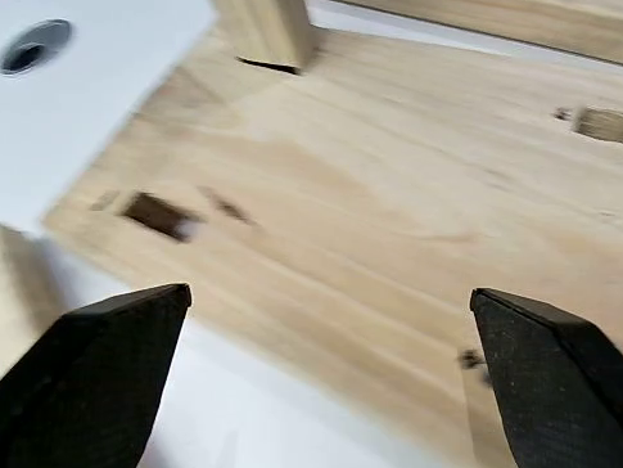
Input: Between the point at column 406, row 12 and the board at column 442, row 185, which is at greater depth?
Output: The point at column 406, row 12
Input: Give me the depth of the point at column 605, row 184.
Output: 0.13 m
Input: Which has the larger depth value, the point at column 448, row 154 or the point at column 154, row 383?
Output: The point at column 448, row 154
